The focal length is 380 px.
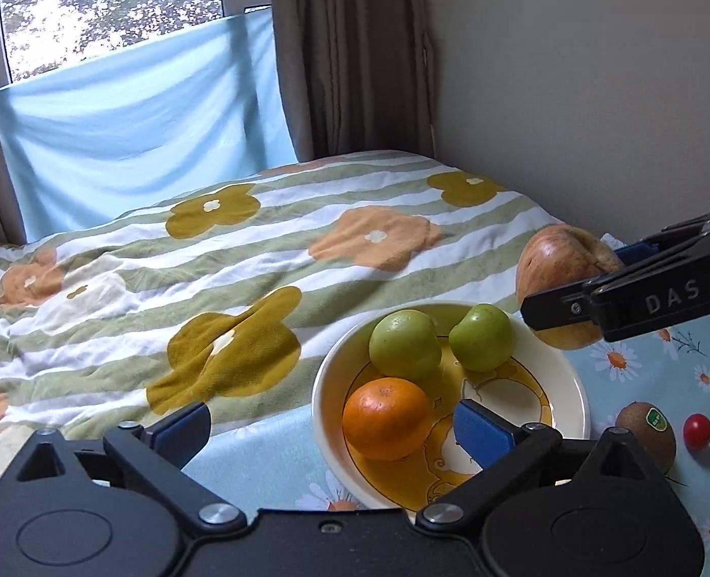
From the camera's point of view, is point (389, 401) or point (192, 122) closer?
point (389, 401)

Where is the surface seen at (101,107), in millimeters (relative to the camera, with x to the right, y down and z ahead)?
(-883, -674, 1016)

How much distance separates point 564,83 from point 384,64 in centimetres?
69.6

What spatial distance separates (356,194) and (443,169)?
346mm

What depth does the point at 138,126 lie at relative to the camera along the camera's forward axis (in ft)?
3.695

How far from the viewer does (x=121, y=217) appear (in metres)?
0.993

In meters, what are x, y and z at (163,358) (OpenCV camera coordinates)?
(-0.325, 0.115, 0.578)

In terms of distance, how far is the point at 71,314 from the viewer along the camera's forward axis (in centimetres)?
66.6

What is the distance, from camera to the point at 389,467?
0.229 meters

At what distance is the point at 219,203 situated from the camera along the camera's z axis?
38.11 inches

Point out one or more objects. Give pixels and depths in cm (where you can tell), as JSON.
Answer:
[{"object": "kiwi", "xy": [647, 434], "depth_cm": 20.0}, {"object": "tabletop", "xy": [668, 378]}, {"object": "small red fruit", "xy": [697, 431]}, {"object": "orange", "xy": [386, 418], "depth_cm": 21.6}, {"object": "plate", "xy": [572, 373], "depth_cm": 24.9}]

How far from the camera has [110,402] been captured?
1.637ft

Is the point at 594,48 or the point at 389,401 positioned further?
the point at 594,48

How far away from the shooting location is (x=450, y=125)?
1.300m

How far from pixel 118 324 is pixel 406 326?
0.628 meters

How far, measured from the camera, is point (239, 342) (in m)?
0.558

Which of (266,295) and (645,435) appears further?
(266,295)

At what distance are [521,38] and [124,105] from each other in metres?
1.319
